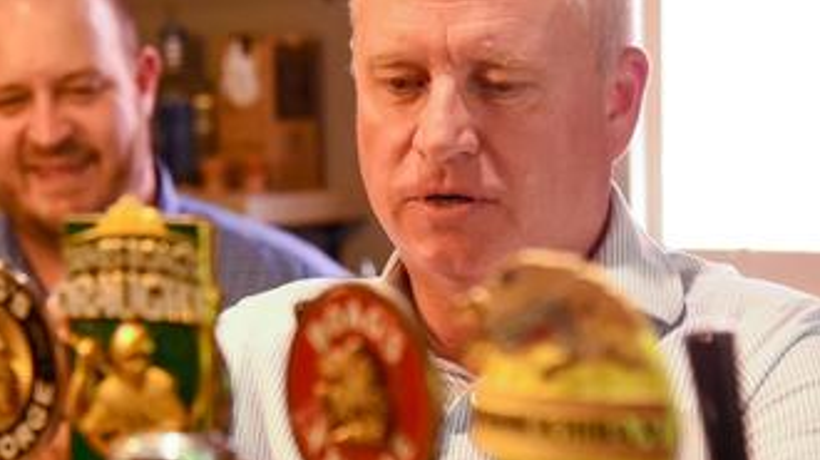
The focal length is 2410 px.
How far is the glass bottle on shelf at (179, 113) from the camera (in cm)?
369.9
